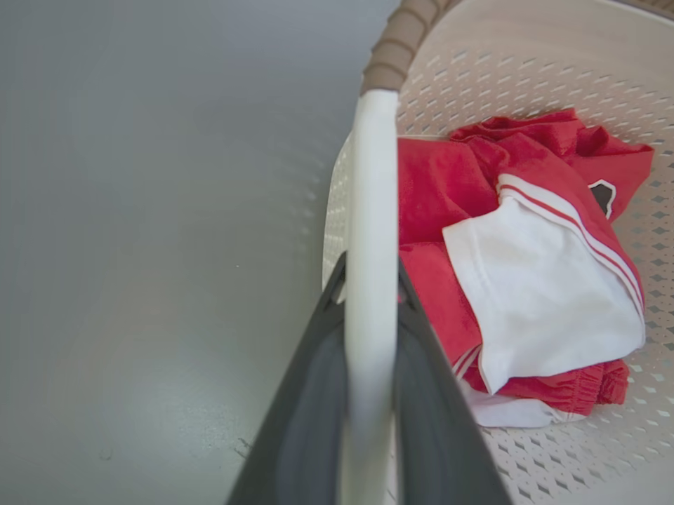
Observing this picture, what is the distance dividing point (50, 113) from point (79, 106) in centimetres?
1.8

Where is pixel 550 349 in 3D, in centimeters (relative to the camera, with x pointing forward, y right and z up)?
(19.7, 12.7, -5.8)

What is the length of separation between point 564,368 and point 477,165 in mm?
137

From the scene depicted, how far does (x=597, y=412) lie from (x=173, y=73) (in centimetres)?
35.5

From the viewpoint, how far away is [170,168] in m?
0.218

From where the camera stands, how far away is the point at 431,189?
0.579ft

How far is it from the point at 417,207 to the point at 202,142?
142mm

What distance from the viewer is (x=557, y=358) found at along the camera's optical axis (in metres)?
0.199

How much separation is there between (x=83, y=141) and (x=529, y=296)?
0.281 meters

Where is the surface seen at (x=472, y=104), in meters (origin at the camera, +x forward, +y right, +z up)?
(0.193, 0.080, 0.087)

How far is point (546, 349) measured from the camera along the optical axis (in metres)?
0.196

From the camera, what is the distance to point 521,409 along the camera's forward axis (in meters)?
0.213

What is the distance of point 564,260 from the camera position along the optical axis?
17.5 cm

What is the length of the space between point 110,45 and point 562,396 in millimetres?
363

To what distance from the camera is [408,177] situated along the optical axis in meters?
0.179

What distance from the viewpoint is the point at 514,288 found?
17.7 centimetres

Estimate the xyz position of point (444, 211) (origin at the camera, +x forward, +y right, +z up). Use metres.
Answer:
(0.177, 0.057, 0.022)

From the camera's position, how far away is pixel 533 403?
0.214 metres
